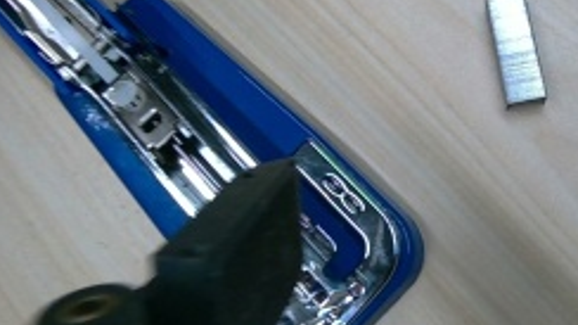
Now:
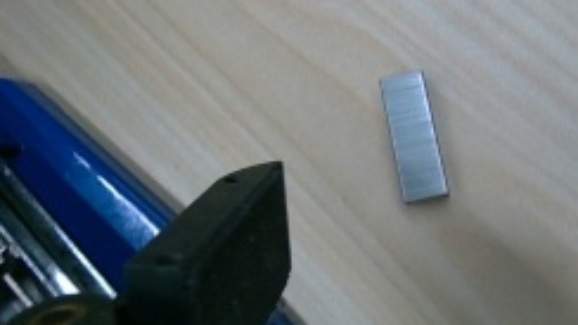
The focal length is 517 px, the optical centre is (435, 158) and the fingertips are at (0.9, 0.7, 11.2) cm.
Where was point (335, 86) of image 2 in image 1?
[441, 6]
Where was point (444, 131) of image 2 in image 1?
[541, 47]
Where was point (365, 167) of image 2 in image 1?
[470, 75]
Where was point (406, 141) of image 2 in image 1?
[508, 53]
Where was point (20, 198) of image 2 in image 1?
[176, 88]
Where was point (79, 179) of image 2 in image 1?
[217, 76]
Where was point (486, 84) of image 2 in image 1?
out of view
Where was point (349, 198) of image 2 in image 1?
[453, 102]
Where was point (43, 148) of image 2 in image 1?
[187, 51]
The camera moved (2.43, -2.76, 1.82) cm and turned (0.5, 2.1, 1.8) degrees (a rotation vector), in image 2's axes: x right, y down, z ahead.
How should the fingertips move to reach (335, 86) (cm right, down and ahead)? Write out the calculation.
Match in image 1: (441, 6)
Lens distortion: small
With the camera's turn undone = (441, 6) rotated by (-0.5, -2.1, -1.8) degrees = (417, 11)
Parallax in x = 417 - 335 = 82 px
Pixels from centre = 417 - 435 = -18 px
Depth = (focal length * move right - pixels from centre * move ahead) / parallax = (517 * 2.43 - (-18) * 1.82) / 82 = (1256.31 - (-32.76)) / 82 = 1289.07 / 82 = 15.7 cm
Right of the camera = (x - centre x) * depth / focal length = (335 - 435) * 15.7 / 517 = -3.0 cm
Down from the camera = (y - centre y) * depth / focal length = (86 - 158) * 15.7 / 517 = -2.2 cm
From the fingertips = (right, down, depth) - fingertips = (-3.0, -2.2, 15.7) - (0.9, 0.7, 11.2) = (-3.9, -2.9, 4.5) cm
Is that point where the fingertips would close? no
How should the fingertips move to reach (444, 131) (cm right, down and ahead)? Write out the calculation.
Match in image 1: (541, 47)
Lens distortion: small
With the camera's turn undone = (541, 47) rotated by (-0.5, -2.1, -1.8) degrees = (518, 49)
Parallax in y = 49 - 131 = -82 px
Pixels from centre = 49 - 158 = -109 px
Depth = (focal length * move down - pixels from centre * move ahead) / parallax = (517 * (-2.76) - (-109) * 1.82) / (-82) = (-1426.92 - (-198.38)) / (-82) = -1228.54 / (-82) = 15.0 cm
Right of the camera = (x - centre x) * depth / focal length = (444 - 435) * 15.0 / 517 = 0.3 cm
Down from the camera = (y - centre y) * depth / focal length = (131 - 158) * 15.0 / 517 = -0.8 cm
From the fingertips = (right, down, depth) - fingertips = (0.3, -0.8, 15.0) - (0.9, 0.7, 11.2) = (-0.6, -1.5, 3.8) cm
Is that point where the fingertips would close? no
